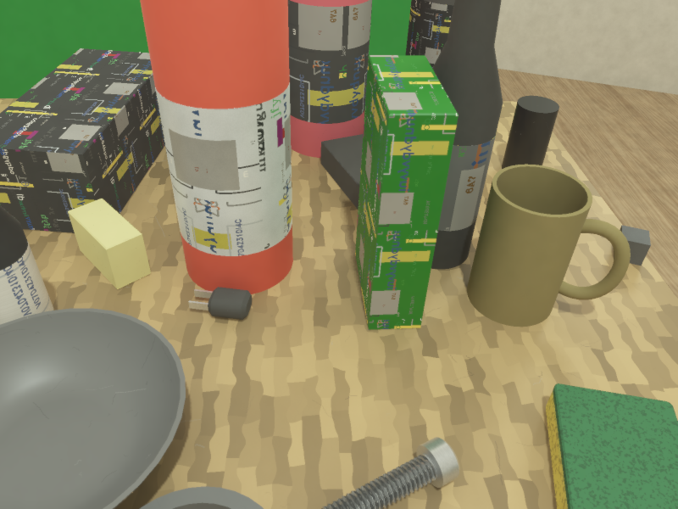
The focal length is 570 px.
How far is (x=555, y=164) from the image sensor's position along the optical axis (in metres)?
0.624

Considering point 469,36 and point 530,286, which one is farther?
point 530,286

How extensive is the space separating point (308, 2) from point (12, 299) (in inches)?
13.79

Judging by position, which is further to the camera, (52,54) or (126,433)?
(52,54)

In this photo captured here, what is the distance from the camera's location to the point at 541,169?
1.370 ft

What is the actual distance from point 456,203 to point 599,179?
6.702ft

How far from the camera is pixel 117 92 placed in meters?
0.537

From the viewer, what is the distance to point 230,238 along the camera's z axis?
16.19 inches

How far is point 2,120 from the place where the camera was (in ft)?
1.597

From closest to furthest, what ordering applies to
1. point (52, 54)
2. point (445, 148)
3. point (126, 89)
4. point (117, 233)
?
point (445, 148) < point (117, 233) < point (126, 89) < point (52, 54)

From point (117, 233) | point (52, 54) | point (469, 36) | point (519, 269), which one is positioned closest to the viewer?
point (469, 36)

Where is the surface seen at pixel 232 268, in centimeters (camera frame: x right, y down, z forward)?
(-7.9, 1.0, 42.9)

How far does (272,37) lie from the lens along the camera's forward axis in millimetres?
341

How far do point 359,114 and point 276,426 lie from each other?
36.3cm

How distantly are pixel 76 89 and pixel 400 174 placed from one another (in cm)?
36.2

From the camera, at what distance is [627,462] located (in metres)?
0.319

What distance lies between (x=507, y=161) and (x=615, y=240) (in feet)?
0.757

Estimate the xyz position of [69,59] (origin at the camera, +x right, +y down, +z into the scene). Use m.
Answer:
(-0.280, -0.201, 0.595)

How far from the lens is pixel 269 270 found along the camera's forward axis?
443mm

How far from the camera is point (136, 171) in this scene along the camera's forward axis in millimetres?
555

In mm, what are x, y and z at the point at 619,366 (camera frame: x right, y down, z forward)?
(197, 79, 404)

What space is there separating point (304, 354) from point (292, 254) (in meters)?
0.101

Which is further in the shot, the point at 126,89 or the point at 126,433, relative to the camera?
the point at 126,89
